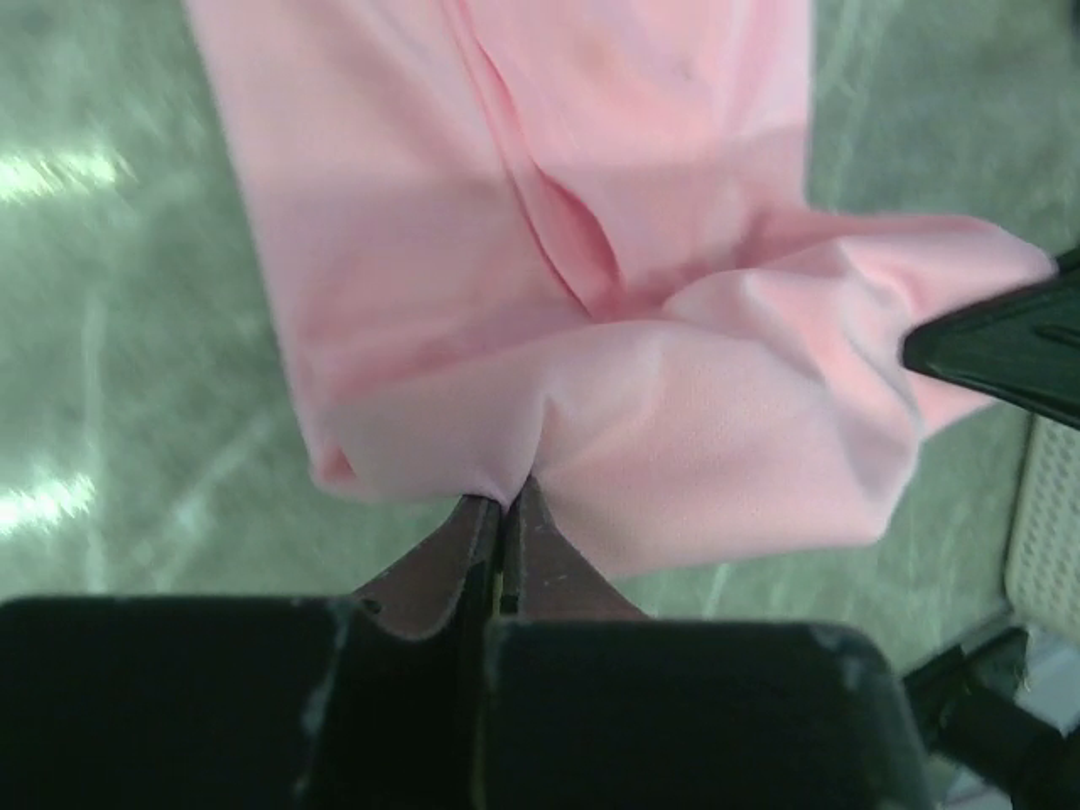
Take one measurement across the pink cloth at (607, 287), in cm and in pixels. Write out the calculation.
Actual size ≈ 22.7 cm
Endpoints: (267, 287), (1009, 287)
Size in pixels = 1009 − 267 = 742 px
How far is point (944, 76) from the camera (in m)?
0.340
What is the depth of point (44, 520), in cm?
19.9
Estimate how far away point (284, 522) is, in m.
0.234
